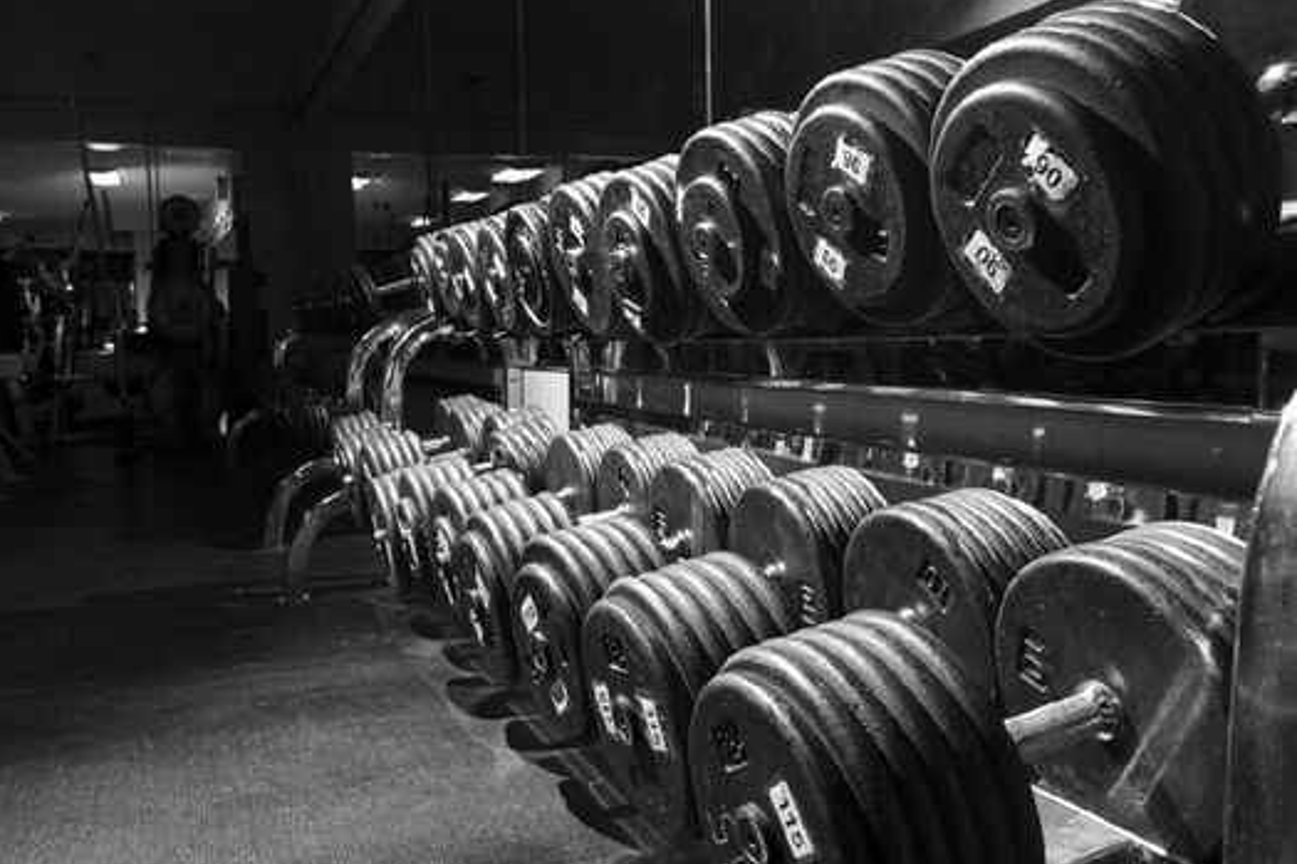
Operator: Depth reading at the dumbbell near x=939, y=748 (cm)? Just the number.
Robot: 80.9
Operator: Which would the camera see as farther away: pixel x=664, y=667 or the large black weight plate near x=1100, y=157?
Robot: pixel x=664, y=667
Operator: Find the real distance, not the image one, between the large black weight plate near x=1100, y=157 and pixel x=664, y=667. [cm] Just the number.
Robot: 50.2
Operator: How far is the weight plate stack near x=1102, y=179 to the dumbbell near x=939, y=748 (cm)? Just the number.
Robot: 34.4
